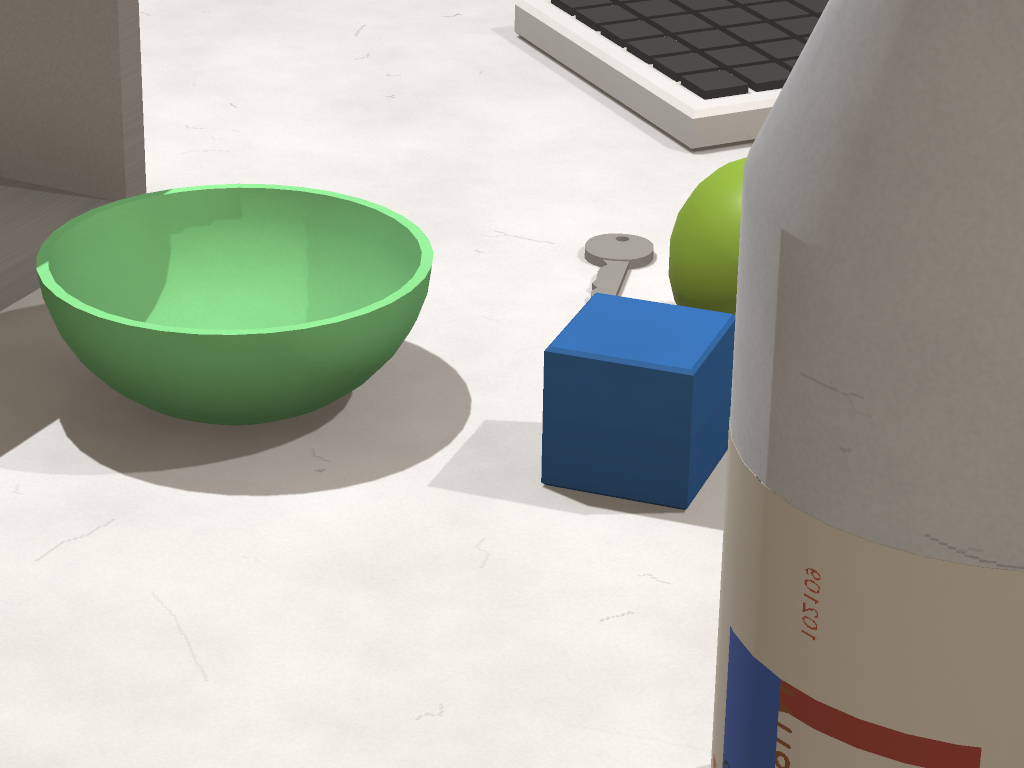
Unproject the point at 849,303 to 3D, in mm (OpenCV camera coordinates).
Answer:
(41, -10, 343)

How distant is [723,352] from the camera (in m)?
0.692

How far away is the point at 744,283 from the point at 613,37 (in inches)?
23.87

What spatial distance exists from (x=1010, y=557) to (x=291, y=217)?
446 millimetres

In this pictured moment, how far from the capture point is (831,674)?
363 millimetres

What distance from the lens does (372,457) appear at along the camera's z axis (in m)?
0.707

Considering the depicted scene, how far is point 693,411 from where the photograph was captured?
0.673m

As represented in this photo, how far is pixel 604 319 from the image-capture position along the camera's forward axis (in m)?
0.694

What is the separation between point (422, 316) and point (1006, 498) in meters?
0.454

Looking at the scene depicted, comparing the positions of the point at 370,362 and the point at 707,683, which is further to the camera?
the point at 370,362

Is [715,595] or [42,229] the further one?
[42,229]

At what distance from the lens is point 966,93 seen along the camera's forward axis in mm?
333

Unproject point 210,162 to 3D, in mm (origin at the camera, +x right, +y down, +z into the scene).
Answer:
(-94, -69, 893)

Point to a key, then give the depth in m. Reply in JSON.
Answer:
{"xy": [616, 259], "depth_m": 0.818}

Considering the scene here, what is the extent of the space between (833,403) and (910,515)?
1.7 cm

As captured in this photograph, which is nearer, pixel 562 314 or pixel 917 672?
pixel 917 672

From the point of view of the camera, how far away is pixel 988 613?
1.145 feet

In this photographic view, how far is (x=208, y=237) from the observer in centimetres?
77.1
